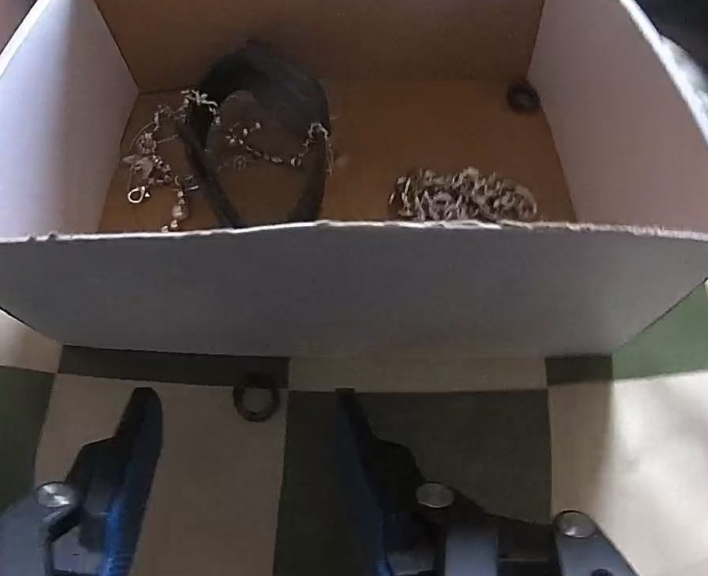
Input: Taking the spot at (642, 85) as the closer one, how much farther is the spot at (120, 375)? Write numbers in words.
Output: three centimetres
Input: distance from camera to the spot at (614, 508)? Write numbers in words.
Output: twelve centimetres
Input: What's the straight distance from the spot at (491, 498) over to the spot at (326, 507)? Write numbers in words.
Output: four centimetres
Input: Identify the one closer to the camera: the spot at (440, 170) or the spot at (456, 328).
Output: the spot at (456, 328)
